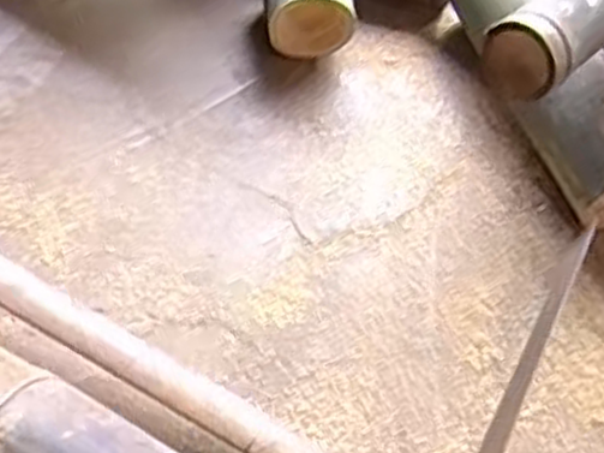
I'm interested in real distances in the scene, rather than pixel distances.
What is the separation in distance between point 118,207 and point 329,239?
0.161 meters

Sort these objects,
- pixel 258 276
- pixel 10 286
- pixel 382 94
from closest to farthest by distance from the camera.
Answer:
pixel 10 286, pixel 258 276, pixel 382 94

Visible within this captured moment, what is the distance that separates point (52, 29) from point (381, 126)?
0.292 meters

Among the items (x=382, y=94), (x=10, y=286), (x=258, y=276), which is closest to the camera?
(x=10, y=286)

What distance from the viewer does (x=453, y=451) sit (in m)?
0.646

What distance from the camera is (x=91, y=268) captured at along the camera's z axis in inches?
26.94

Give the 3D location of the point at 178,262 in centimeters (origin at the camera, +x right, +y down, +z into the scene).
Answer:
(-9.0, 2.6, 69.2)

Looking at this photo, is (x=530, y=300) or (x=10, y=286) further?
(x=530, y=300)

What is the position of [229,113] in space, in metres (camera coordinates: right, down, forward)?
(-0.059, -0.092, 0.779)

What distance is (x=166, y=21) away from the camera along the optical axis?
0.833 m

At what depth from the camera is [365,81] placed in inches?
31.82

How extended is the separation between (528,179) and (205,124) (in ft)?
0.858

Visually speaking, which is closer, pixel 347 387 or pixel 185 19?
pixel 347 387

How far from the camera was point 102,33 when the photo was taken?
32.03 inches

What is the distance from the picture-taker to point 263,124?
776mm

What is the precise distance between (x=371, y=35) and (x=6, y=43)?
0.313 metres

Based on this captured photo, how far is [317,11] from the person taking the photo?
2.567 ft

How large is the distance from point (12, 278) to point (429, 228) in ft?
1.019

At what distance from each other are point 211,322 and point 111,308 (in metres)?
0.072

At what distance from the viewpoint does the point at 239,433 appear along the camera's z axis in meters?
0.604

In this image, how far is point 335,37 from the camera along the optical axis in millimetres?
804

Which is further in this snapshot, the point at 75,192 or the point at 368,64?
the point at 368,64

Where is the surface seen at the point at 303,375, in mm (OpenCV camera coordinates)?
(1, 102, 662)
